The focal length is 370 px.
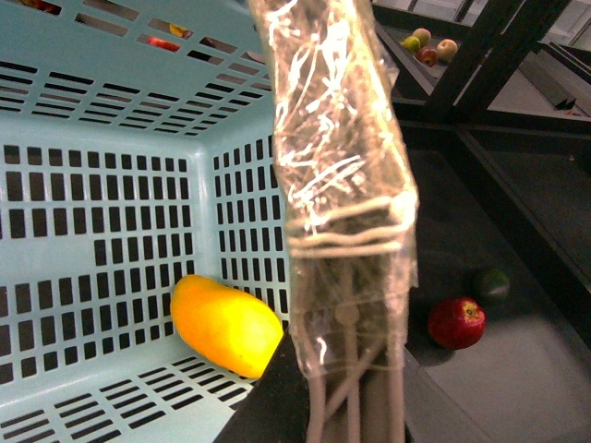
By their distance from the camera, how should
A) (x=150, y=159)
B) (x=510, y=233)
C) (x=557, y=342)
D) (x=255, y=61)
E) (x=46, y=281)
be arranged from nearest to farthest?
(x=255, y=61) → (x=46, y=281) → (x=150, y=159) → (x=557, y=342) → (x=510, y=233)

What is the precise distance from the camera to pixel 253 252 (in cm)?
33.4

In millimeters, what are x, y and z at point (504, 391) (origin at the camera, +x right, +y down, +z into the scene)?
(324, 256, 565)

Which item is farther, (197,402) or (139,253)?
(139,253)

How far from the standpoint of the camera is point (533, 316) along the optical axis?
701mm

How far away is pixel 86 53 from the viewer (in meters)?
0.200

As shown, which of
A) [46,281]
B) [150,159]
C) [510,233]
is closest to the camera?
[46,281]

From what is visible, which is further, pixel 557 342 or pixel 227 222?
pixel 557 342

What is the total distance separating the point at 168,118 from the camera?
0.300m

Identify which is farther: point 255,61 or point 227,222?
point 227,222

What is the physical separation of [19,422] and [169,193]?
0.684ft

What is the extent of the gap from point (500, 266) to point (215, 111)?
0.711m

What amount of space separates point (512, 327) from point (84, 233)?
0.695 meters

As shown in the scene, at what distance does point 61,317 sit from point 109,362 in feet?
0.180

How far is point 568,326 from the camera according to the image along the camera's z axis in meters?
0.711

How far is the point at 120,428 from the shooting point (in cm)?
24.3

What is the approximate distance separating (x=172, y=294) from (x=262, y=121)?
0.179 meters

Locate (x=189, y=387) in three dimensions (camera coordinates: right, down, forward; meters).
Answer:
(-0.082, 0.125, 0.286)

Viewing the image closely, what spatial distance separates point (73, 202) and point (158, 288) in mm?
103

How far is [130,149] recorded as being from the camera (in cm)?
32.4

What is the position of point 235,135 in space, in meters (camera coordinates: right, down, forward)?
(-0.052, -0.081, 0.327)

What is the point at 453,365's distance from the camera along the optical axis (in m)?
0.568

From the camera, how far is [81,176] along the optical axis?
304 mm
